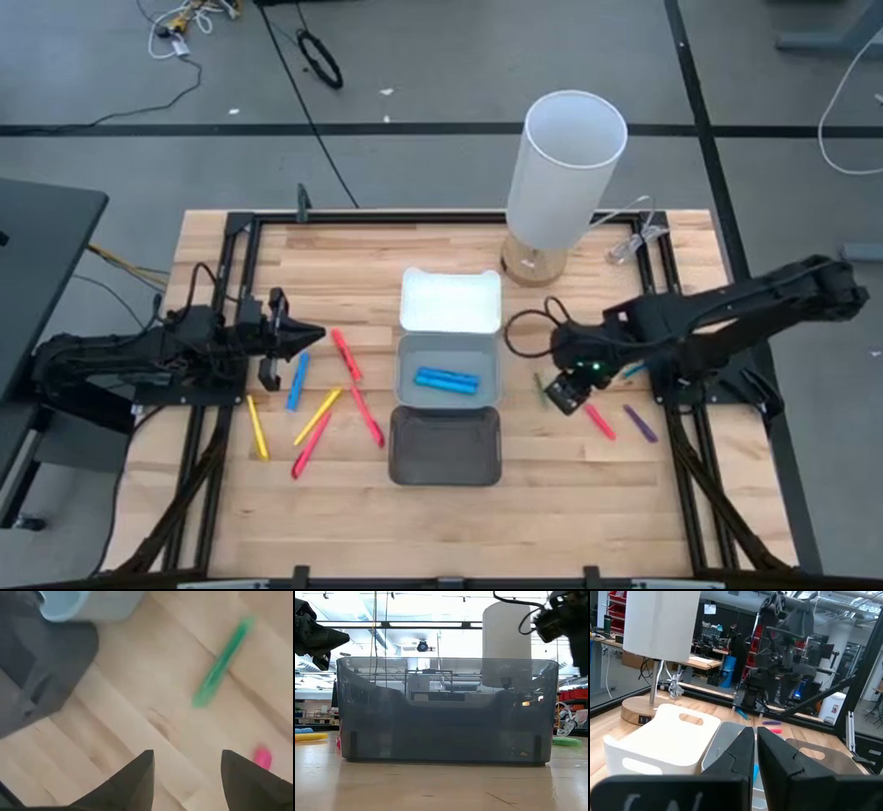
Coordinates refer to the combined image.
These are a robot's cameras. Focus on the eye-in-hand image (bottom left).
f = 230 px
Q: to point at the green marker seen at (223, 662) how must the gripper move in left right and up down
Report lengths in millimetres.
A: right 37, then up 32
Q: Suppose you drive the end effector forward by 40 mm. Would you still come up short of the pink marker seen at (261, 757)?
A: Yes.
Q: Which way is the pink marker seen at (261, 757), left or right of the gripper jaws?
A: right
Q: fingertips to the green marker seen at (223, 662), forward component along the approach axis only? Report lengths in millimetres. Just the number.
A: 111
